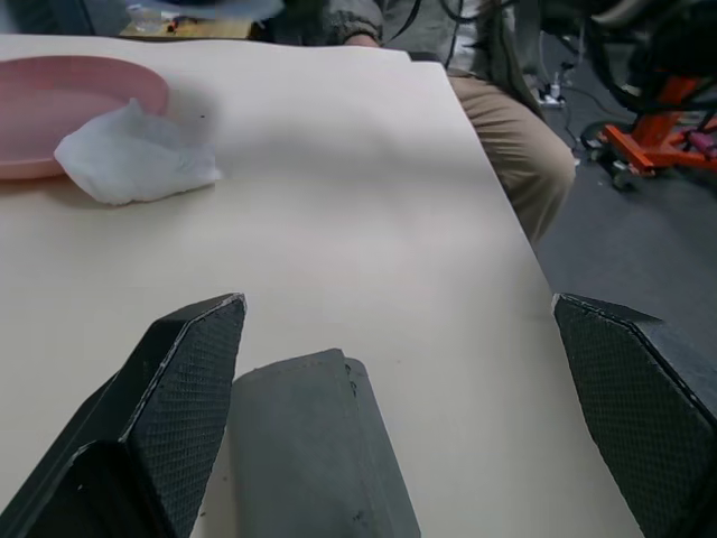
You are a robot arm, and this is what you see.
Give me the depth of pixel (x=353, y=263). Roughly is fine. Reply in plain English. Depth: 279 mm.
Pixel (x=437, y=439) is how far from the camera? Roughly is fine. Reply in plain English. It's 200 mm away.
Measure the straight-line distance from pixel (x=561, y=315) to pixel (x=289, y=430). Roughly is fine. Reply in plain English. Estimated: 108 mm.
